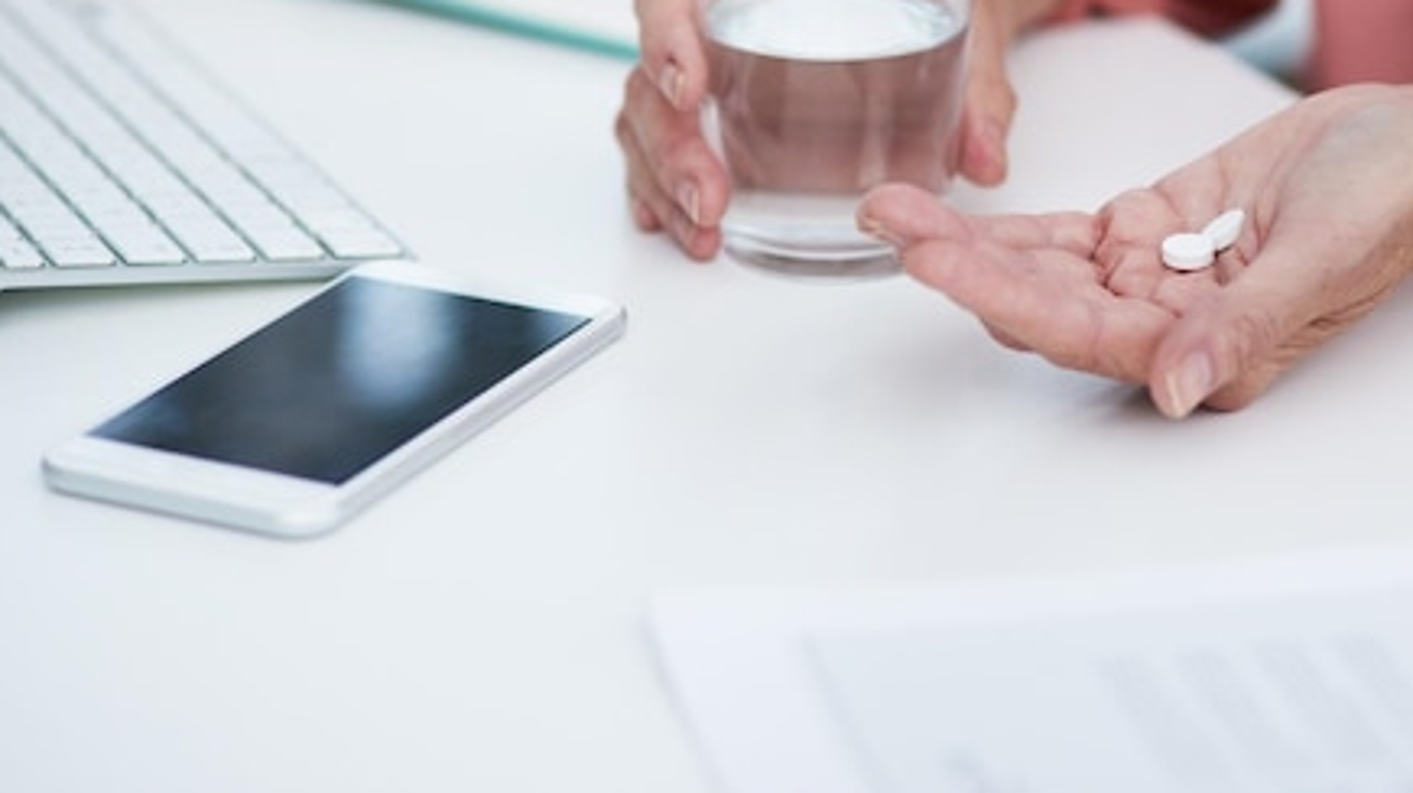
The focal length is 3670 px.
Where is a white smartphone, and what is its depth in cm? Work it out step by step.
Location: (336, 401)
Edge pixels: (69, 492), (609, 303)
Size in pixels = sqrt((609 - 69)**2 + (492 - 303)**2) = 572 px
Actual size ~ 14.4 cm
Depth = focal length * actual size / size in pixels = 3670 * 14.4 / 572 = 92.4 cm
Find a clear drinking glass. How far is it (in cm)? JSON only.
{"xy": [829, 63], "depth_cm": 99.6}
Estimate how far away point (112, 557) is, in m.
0.876
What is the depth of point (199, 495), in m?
0.884
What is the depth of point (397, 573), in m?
0.870
